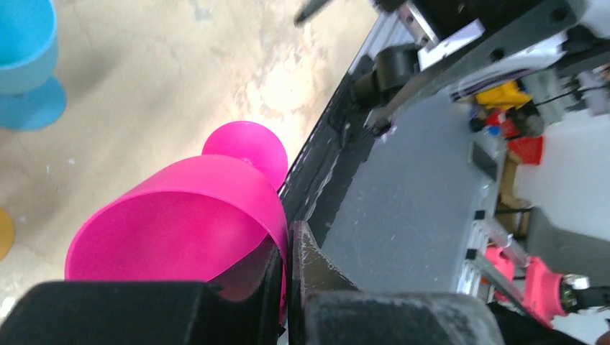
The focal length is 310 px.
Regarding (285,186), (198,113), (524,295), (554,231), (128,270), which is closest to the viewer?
(128,270)

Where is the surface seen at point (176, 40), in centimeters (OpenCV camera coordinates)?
(-18.5, -18.8, 42.7)

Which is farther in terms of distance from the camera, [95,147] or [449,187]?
[449,187]

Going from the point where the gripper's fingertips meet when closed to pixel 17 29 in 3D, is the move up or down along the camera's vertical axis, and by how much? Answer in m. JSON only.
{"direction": "up", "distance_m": 0.145}

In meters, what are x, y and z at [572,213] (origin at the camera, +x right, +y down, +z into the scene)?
(1.832, 0.267, 2.126)

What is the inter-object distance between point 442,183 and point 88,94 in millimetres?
701

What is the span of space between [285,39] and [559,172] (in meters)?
2.683

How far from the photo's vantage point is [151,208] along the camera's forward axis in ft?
0.478

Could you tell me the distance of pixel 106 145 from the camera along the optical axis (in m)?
0.362

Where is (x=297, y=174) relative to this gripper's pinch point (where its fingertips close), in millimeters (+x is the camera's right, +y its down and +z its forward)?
(-12, -27, 361)

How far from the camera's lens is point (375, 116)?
62.8cm

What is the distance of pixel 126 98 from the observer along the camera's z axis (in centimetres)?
38.1

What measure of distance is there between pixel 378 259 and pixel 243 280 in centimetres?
54.0

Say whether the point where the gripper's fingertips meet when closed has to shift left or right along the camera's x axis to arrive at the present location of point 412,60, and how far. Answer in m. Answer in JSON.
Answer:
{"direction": "right", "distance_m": 0.172}

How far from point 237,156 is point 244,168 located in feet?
0.391

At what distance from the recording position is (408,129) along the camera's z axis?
0.694 metres

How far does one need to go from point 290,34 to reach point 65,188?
41.1cm

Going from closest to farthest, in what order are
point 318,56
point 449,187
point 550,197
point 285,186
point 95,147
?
point 95,147, point 285,186, point 318,56, point 449,187, point 550,197

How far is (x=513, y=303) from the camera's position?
2.737ft

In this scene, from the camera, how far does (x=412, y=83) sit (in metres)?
0.212

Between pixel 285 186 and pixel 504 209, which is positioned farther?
pixel 504 209

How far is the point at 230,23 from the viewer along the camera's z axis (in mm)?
480

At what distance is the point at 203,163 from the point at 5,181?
0.313 metres

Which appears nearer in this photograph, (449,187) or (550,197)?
(449,187)

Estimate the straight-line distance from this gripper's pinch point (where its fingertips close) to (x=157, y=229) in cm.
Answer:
6.6

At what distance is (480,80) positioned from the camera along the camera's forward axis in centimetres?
75.7

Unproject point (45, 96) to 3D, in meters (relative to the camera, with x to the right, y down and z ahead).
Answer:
(-0.288, -0.086, 0.333)
